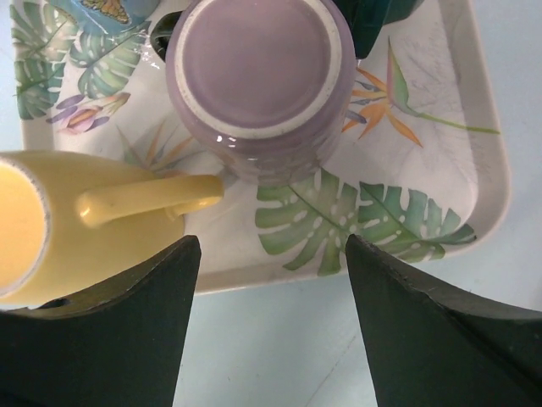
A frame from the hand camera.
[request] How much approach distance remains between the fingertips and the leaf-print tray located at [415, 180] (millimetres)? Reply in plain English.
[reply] Moving straight along its axis, the tool tip reaches the level of the leaf-print tray located at [415, 180] after 65 millimetres.
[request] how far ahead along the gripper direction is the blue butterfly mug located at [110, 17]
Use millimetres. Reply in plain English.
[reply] Along where the gripper points, the separation between its tips and the blue butterfly mug located at [110, 17] is 155 millimetres.
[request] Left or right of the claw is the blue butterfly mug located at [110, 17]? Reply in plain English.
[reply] The lateral correction needed for the blue butterfly mug located at [110, 17] is to the left.
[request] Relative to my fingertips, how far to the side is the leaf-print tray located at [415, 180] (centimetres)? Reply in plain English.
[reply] With respect to the gripper tips, the lateral displacement of the leaf-print tray located at [415, 180] is 9.2 centimetres to the right.
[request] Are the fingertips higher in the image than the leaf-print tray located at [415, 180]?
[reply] No.
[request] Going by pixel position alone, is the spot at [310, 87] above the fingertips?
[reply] Yes.
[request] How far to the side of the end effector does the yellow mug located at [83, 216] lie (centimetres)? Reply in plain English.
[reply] The left/right displacement of the yellow mug located at [83, 216] relative to the tool tip is 7.6 centimetres to the left.
